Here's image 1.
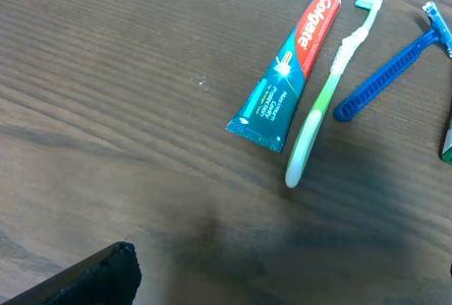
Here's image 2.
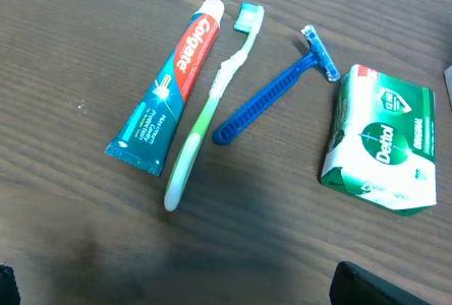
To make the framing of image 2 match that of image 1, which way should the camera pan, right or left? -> left
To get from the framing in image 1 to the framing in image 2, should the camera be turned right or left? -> right
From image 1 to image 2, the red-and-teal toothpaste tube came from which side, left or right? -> right
